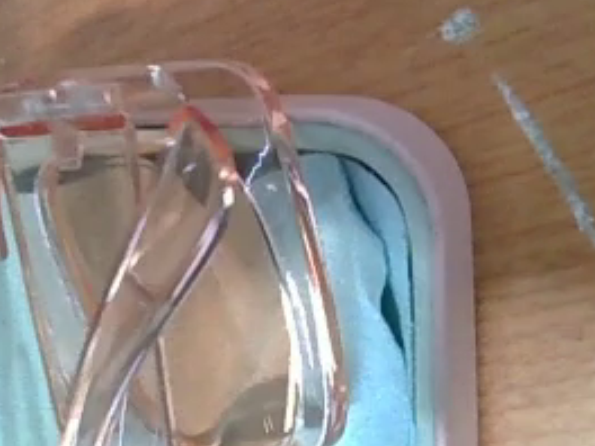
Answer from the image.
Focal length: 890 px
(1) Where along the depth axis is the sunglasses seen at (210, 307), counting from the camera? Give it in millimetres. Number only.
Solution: 120
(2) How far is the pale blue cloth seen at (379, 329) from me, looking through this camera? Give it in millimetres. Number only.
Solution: 114
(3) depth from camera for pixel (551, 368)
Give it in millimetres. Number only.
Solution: 114
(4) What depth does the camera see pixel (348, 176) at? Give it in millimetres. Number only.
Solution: 110
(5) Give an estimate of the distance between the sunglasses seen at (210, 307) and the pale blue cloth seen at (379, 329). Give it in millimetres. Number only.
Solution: 23
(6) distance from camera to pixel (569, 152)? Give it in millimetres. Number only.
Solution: 106
